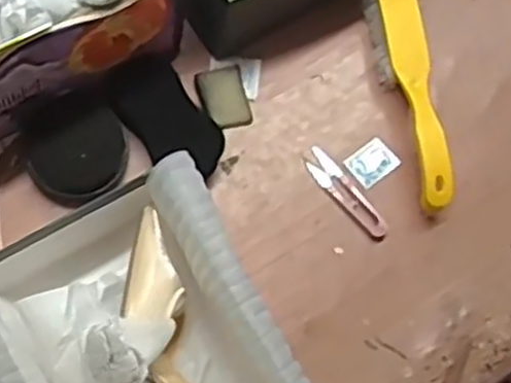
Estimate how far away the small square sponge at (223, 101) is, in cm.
73.9
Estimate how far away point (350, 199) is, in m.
0.72
